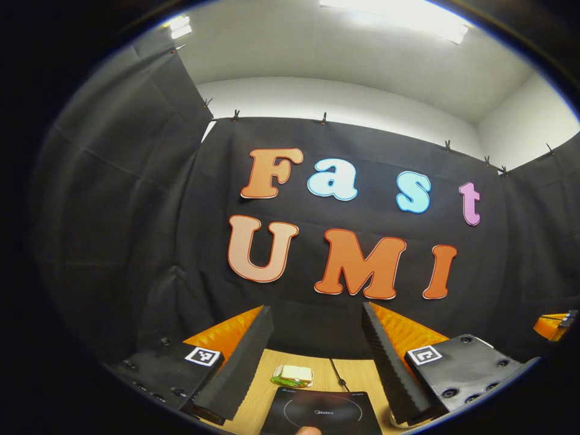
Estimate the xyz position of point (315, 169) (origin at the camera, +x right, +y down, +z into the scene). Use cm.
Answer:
(11.4, -25.7, 87.8)

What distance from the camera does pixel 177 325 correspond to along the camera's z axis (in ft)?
2.144

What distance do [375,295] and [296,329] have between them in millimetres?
374

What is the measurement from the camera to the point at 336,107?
2101 mm

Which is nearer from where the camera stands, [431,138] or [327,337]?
[327,337]

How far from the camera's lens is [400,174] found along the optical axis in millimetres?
804

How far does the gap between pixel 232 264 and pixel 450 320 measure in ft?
3.588

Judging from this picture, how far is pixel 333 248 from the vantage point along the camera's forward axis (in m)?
0.743

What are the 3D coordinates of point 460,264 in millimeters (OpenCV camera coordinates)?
(802, 259, 628)

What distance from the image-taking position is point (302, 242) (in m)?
0.772

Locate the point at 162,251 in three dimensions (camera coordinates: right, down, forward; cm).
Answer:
(-56.2, 16.4, 70.0)

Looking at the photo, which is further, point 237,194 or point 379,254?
point 237,194

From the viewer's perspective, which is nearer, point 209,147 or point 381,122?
point 209,147

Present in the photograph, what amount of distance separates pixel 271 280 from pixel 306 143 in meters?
0.774

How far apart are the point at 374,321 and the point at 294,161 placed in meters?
0.900

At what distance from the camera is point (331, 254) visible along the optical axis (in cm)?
73.7

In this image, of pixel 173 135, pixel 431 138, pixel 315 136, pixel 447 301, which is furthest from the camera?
pixel 431 138

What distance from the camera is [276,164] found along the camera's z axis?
93.8 centimetres

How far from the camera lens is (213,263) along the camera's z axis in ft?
2.638

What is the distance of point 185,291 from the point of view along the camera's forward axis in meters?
0.730

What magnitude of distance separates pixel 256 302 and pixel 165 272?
0.436 m

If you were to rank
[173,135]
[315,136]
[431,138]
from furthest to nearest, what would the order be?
[431,138]
[315,136]
[173,135]

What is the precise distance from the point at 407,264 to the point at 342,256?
291 mm
